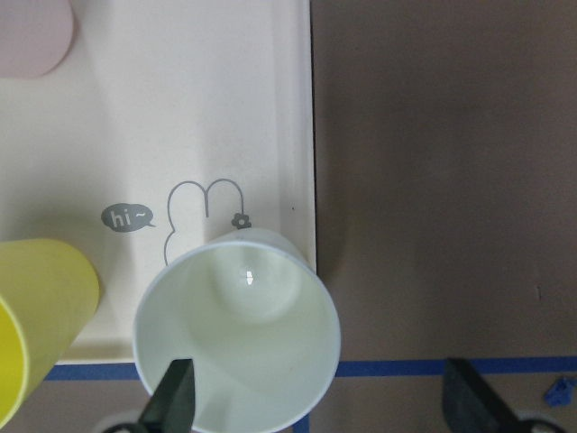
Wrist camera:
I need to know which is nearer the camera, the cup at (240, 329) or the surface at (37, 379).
the surface at (37, 379)
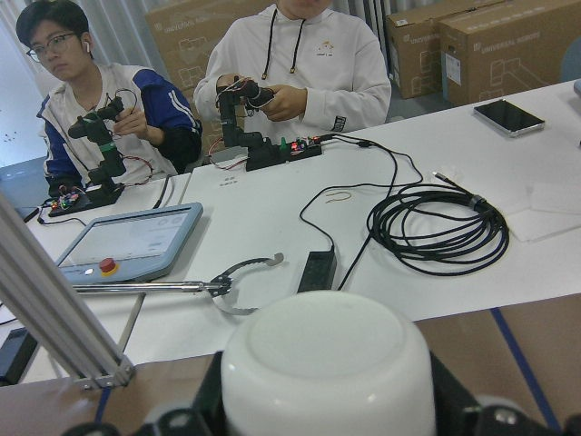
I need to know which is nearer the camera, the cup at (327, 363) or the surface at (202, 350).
the cup at (327, 363)
